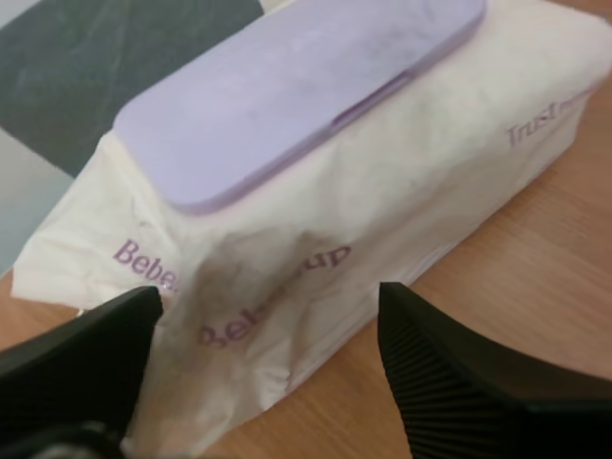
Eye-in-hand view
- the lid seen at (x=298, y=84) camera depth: 108mm
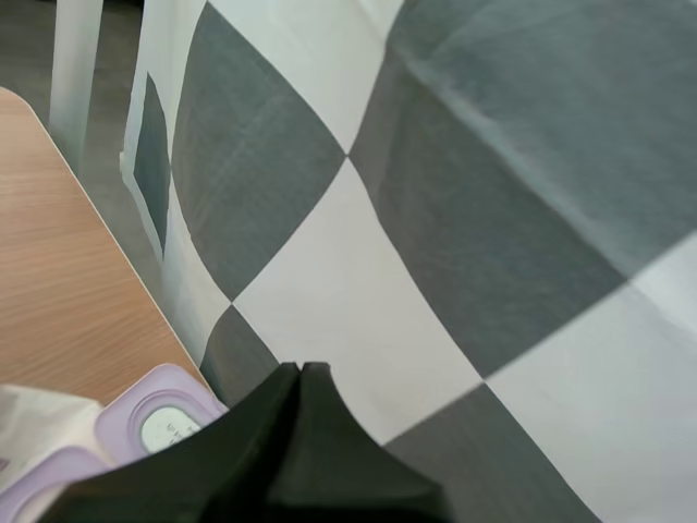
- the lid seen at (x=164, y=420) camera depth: 267mm
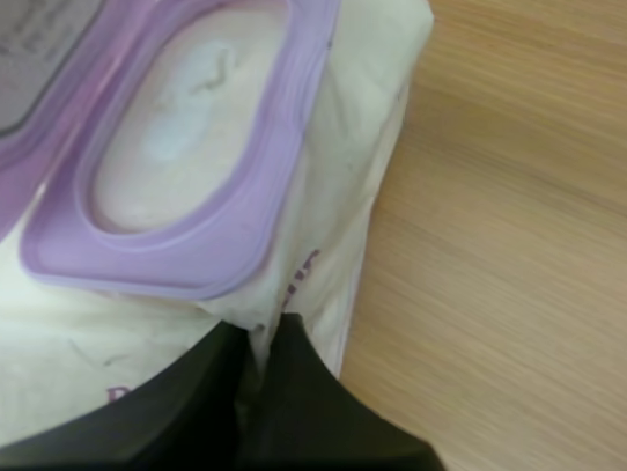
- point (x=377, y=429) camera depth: 65mm
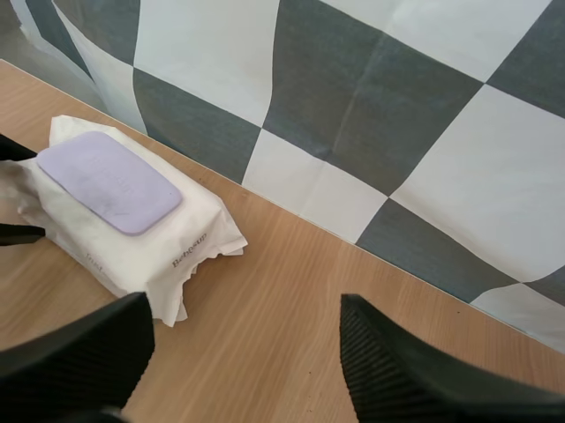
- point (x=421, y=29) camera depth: 224mm
